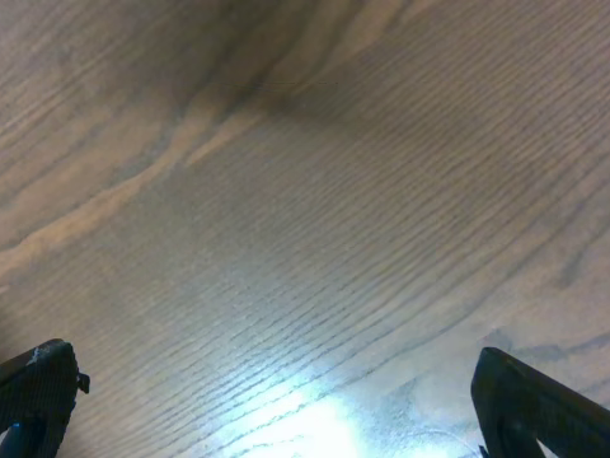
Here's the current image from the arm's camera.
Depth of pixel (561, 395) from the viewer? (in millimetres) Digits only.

72

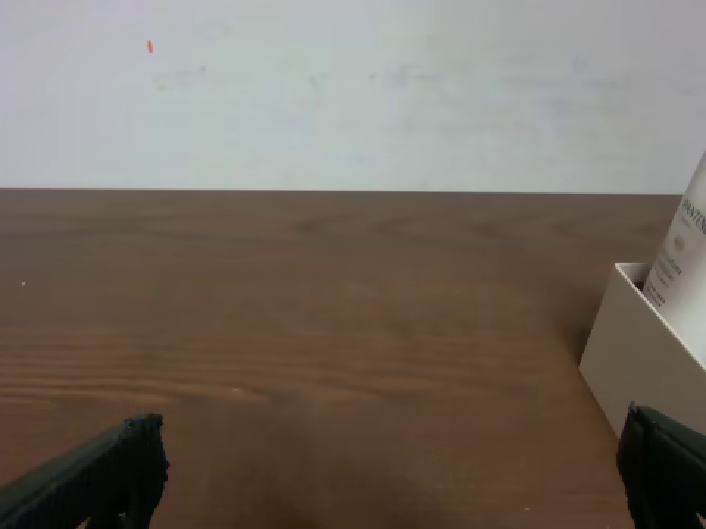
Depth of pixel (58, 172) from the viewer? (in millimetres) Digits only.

602

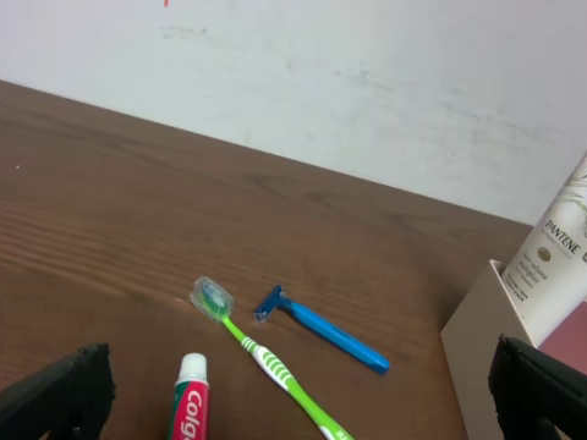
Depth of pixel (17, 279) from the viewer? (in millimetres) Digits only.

298

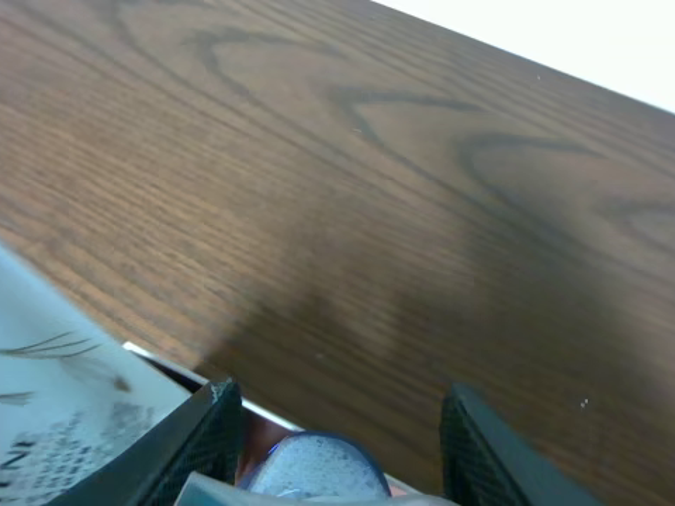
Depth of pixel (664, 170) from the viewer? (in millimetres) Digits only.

315

